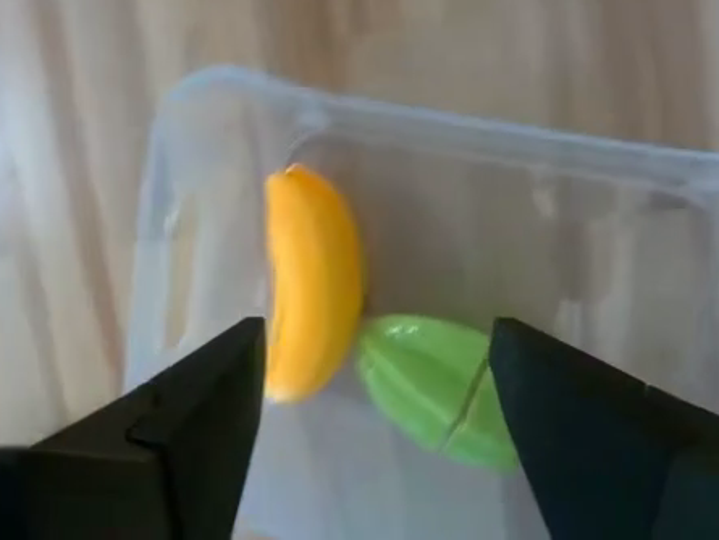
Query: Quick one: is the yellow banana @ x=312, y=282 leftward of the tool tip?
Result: yep
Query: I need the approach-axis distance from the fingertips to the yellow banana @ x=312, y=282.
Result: 8 cm along the approach axis.
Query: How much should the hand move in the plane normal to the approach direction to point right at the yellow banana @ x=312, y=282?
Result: Move 2 cm left and 2 cm down.
